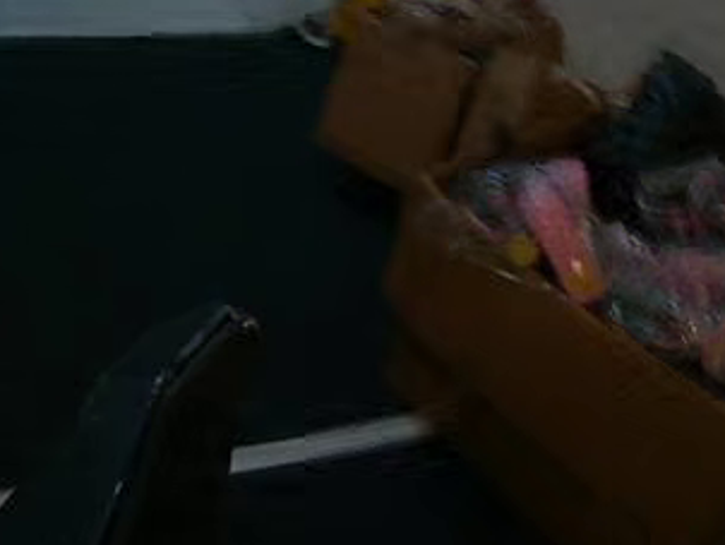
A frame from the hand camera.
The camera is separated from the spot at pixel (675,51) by 1251 mm.
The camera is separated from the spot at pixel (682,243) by 941 mm.
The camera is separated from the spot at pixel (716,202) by 950 mm.
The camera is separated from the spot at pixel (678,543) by 874 mm.
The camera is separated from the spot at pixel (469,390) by 1044 mm.
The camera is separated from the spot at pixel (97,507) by 76 mm.
